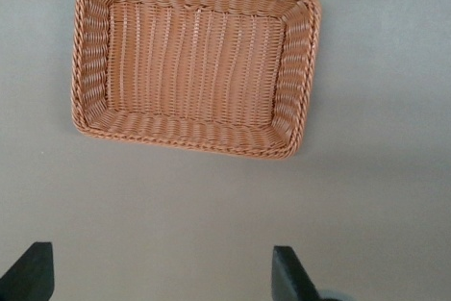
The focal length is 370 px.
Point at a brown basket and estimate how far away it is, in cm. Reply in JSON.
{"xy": [188, 61], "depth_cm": 58.9}
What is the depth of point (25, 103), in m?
0.62
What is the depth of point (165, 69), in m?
0.59
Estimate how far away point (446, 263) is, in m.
0.64
